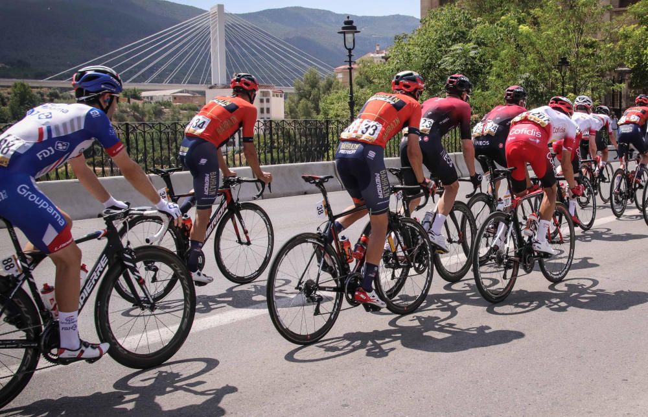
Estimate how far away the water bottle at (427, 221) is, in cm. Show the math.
Edge pixels: (431, 210), (425, 230)
Physical size ≈ 21.3 cm
Size in the image = √((431 - 425)² + (230 - 210)²) = 21 px
Focal length ≈ 660 px
Depth = focal length · physical size / size in the image = 660 · 21.3 / 21 = 669.4 cm
